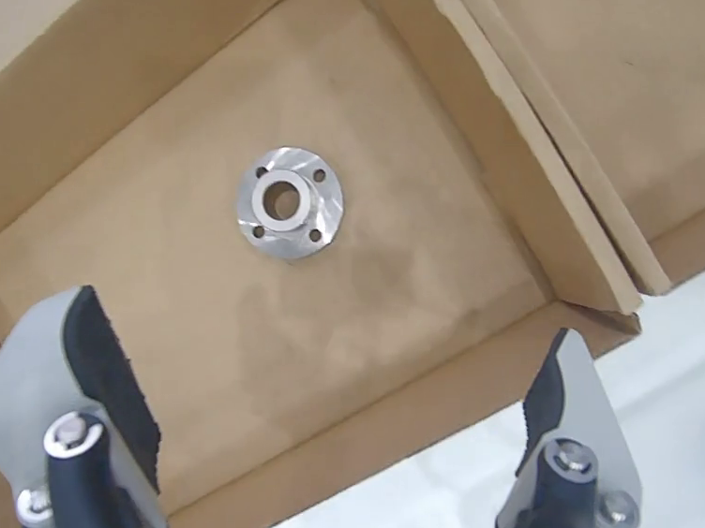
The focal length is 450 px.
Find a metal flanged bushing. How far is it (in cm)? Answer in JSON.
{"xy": [288, 200], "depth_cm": 23.2}
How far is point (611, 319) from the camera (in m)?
0.173
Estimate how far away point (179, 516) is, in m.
0.265
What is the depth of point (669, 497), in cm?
22.0
